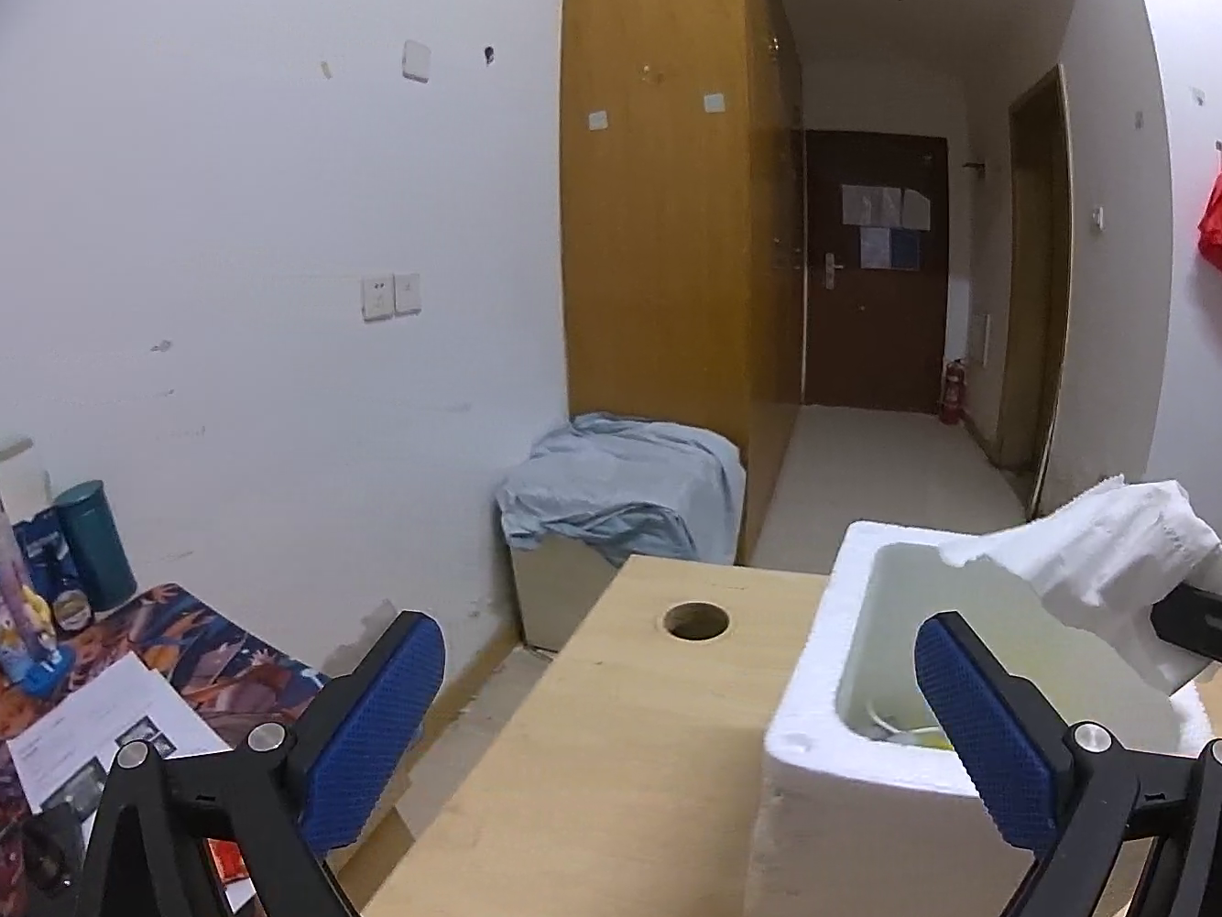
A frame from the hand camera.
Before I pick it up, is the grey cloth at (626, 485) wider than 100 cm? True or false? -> False.
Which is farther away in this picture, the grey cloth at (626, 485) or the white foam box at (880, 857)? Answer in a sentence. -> The grey cloth is further.
